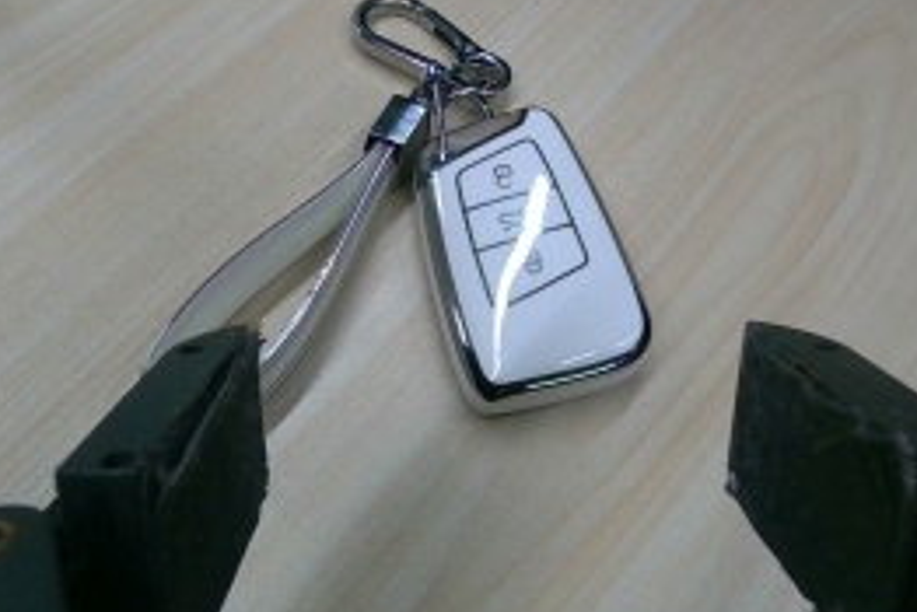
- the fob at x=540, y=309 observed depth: 6 inches
